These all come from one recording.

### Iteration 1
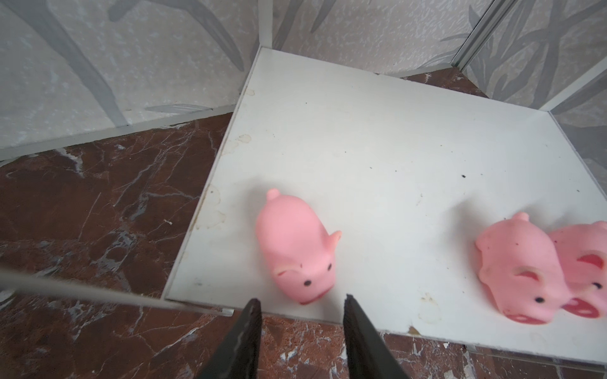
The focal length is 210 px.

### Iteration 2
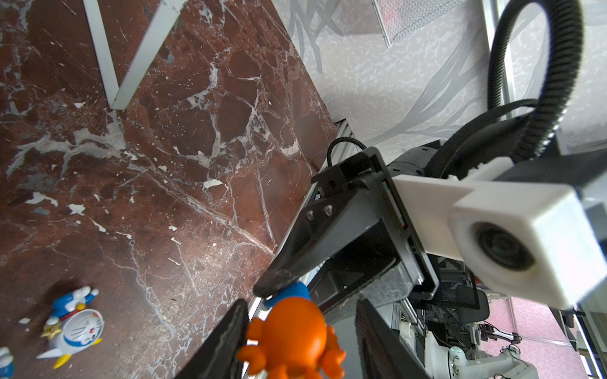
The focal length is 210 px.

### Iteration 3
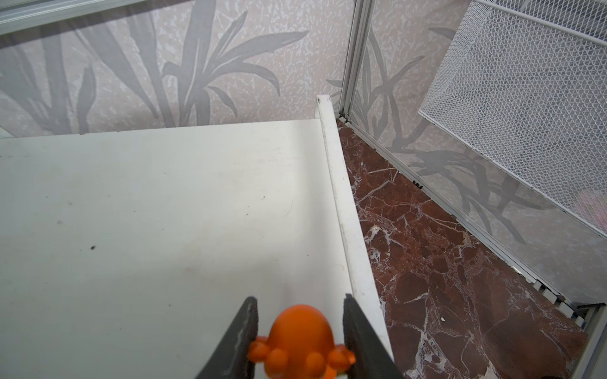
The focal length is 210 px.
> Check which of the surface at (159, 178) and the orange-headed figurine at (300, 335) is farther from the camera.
Comparing how far the surface at (159, 178) and the orange-headed figurine at (300, 335) are from the camera, the farther is the surface at (159, 178).
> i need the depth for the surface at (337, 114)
The surface at (337, 114) appears at a camera distance of 73.5 cm.
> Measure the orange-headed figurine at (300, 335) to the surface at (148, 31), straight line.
The straight-line distance between the orange-headed figurine at (300, 335) and the surface at (148, 31) is 43.8 cm.
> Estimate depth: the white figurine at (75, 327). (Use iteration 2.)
The white figurine at (75, 327) has a depth from the camera of 16.4 cm.
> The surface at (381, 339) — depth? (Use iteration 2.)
From where the picture was taken, the surface at (381, 339) is about 6.8 cm away.
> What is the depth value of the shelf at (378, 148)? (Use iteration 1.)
The shelf at (378, 148) sits 15.6 cm from the camera.
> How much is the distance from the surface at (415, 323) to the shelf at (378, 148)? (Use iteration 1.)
The distance separating the surface at (415, 323) and the shelf at (378, 148) is roughly 10.4 cm.
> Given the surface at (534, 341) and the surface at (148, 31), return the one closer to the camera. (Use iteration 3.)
Between the surface at (534, 341) and the surface at (148, 31), the one more in the foreground is the surface at (148, 31).
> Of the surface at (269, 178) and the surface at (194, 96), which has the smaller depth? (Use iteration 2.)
Measured from the camera, the closer of the surface at (269, 178) and the surface at (194, 96) is the surface at (194, 96).
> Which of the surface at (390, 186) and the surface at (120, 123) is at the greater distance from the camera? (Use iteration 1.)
Between the surface at (390, 186) and the surface at (120, 123), the greater distance from the camera belongs to the surface at (120, 123).
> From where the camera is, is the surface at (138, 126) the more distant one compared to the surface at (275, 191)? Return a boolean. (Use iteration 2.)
false
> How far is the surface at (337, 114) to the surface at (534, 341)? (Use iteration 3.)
The distance from the surface at (337, 114) to the surface at (534, 341) is 68.3 cm.
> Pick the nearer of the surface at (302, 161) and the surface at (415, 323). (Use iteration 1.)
Comparing how far the surface at (302, 161) and the surface at (415, 323) are from the camera, the nearer is the surface at (415, 323).
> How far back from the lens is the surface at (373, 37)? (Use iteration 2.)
The range from the camera to the surface at (373, 37) is 52.0 cm.
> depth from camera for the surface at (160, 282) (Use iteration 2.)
The surface at (160, 282) is at a depth of 23.1 cm.
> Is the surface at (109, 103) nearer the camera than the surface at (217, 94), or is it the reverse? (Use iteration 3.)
Of the surface at (109, 103) and the surface at (217, 94), the camera is closer to the surface at (109, 103).
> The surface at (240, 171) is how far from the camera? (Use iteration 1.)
The camera depth at the surface at (240, 171) is 13.0 cm.
